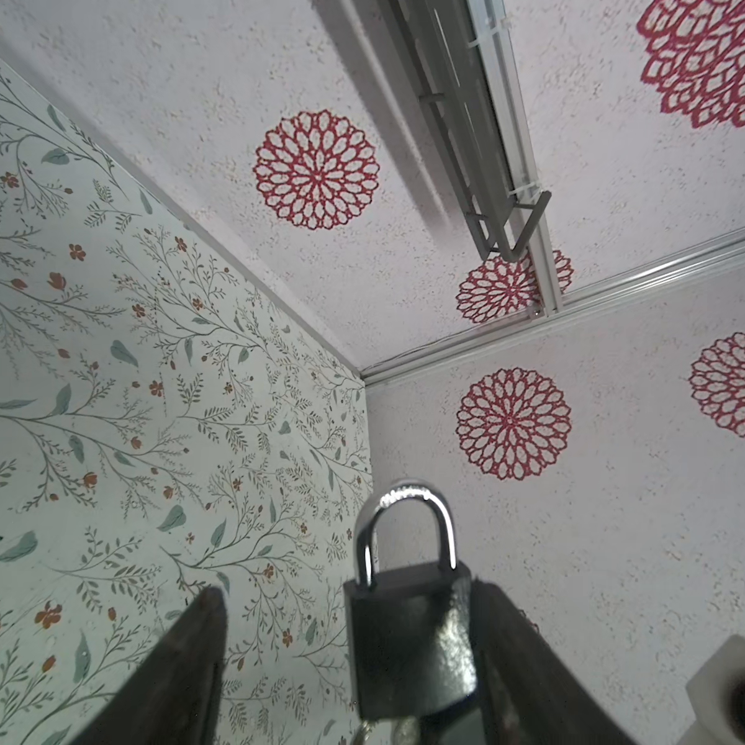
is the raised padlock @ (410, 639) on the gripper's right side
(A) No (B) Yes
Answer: (B)
